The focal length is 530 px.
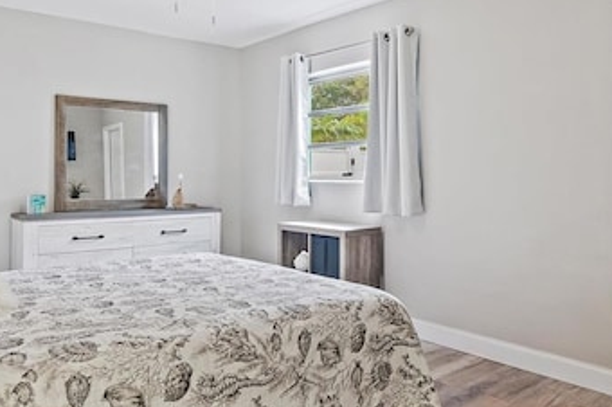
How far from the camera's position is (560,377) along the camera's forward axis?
3052 mm

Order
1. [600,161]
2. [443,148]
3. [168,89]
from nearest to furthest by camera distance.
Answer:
[600,161], [443,148], [168,89]

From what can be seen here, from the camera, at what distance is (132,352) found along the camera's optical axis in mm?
1422

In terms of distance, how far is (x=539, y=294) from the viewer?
3173mm

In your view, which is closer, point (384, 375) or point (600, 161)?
point (384, 375)

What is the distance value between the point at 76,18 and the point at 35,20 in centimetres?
33

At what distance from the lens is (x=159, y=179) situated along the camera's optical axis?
17.0ft

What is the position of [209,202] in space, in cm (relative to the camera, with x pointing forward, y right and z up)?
(558, -100, 1)

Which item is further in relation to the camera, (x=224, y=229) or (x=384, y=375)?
(x=224, y=229)

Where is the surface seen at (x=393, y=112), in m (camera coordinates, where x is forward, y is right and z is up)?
(3.87, 0.65, 0.67)

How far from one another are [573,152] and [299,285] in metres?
1.90

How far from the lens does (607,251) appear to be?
2853mm

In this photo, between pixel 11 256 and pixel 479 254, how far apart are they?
3.69 meters

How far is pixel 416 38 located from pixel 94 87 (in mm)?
2877

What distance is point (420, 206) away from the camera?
12.4ft

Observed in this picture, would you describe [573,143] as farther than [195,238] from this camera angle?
No

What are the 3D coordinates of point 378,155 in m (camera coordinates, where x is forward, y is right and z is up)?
(4.05, 0.57, 0.37)

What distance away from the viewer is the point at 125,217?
455 cm

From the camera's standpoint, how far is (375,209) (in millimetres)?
4029

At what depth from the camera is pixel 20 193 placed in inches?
175

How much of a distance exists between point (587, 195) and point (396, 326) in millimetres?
1659

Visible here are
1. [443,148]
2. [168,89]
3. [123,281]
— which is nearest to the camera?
[123,281]

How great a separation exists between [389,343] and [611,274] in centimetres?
164
